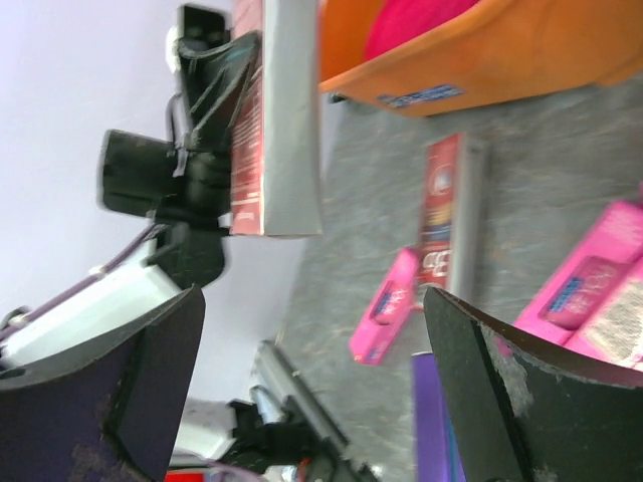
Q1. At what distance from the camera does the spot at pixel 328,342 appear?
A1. 65.3 cm.

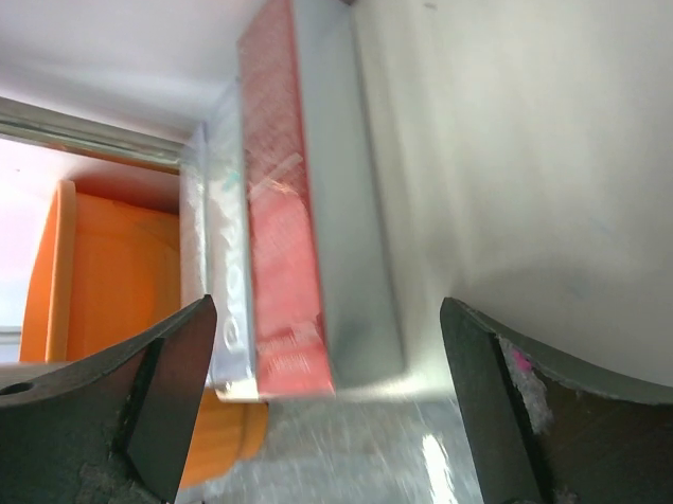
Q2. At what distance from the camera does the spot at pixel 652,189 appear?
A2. 11.0 cm.

